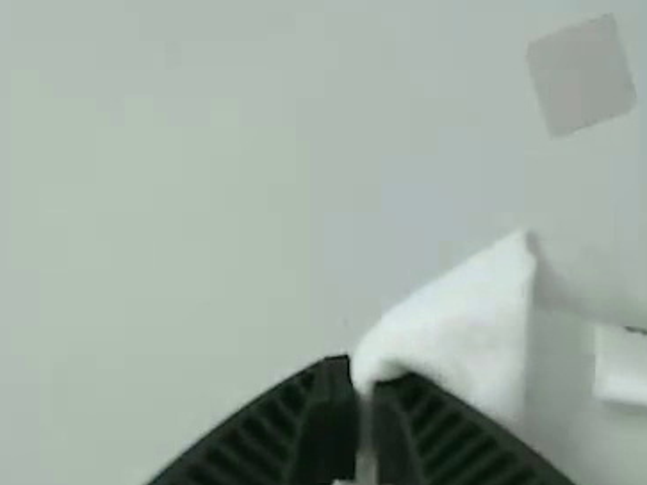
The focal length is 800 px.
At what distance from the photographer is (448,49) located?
42.6 centimetres

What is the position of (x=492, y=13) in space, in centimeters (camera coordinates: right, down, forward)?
(9.1, -12.3, 42.5)

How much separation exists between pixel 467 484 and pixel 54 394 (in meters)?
0.40

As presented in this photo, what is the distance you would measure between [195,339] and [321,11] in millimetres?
188

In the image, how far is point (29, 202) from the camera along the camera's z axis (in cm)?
43.4

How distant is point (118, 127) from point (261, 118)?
0.07 metres

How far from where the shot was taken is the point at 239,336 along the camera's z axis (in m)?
0.45

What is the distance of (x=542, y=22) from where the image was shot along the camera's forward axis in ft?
1.40

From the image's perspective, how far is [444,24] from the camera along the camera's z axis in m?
0.42

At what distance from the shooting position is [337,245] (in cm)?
43.8

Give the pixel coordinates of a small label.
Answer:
(638,368)

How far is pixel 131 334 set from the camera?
44.8 centimetres

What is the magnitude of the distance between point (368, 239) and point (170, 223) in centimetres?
10.5

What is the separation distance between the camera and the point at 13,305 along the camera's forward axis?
1.463 feet

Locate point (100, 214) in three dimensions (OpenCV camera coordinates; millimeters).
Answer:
(-115, -14, 435)
